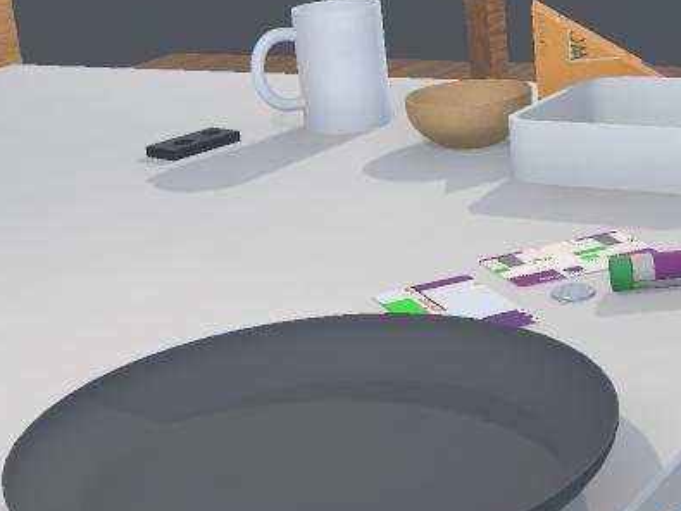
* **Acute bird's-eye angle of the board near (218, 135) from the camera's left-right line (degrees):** 44
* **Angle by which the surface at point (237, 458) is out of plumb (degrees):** 90
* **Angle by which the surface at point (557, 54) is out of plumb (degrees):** 0
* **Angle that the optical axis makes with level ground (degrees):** 17
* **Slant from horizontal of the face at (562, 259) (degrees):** 0
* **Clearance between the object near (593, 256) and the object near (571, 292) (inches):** 0.5
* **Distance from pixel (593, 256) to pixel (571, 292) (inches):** 2.4
